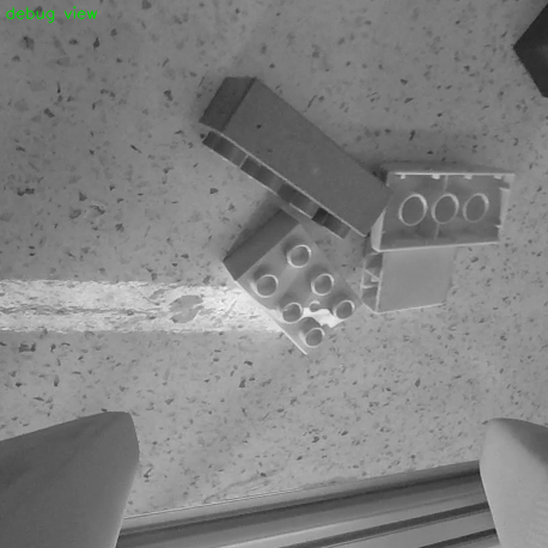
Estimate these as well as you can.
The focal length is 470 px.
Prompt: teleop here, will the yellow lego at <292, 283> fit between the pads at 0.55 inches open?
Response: no

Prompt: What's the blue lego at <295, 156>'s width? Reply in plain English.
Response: Close to 1.0 inches.

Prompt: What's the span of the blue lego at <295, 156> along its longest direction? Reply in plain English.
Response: It's 2.7 inches long.

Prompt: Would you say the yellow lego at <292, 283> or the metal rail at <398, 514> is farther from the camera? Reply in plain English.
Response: Looks like the metal rail.

